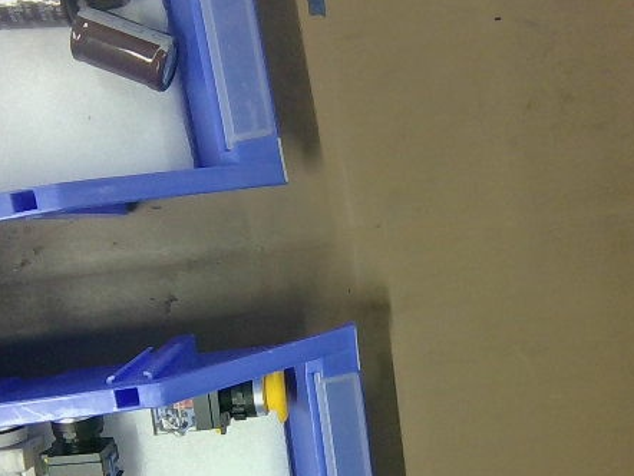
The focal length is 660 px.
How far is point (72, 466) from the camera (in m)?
0.383
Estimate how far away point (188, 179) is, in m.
0.327
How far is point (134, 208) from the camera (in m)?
0.416
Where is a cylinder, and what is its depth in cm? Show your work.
Pixel: (116, 46)
Opposite edges: (71, 27), (176, 68)
Size in the image = sqrt((176 - 71)^2 + (68 - 27)^2) = 113 px
True size ≈ 5.9 cm
Depth = focal length * true size / size in the image = 660 * 5.9 / 113 = 34.5 cm
